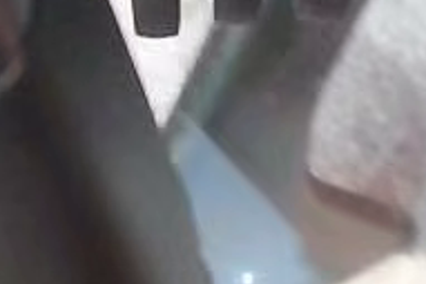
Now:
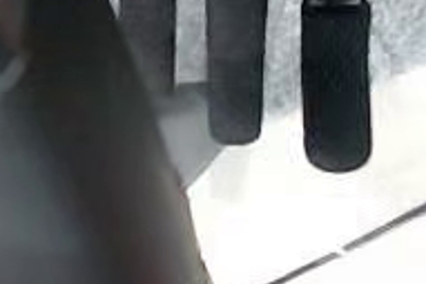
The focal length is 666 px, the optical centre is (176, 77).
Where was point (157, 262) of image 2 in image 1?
on the gripper
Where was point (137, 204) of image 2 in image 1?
on the gripper
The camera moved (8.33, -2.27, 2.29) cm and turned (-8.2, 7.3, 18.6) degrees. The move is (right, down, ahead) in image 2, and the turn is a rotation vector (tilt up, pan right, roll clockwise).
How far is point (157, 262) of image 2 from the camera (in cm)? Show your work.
Match in image 1: it moves with the camera, so can't triangulate
Depth: about 6.1 cm
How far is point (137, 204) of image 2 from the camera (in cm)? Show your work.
Match in image 1: it moves with the camera, so can't triangulate
Depth: about 5.8 cm
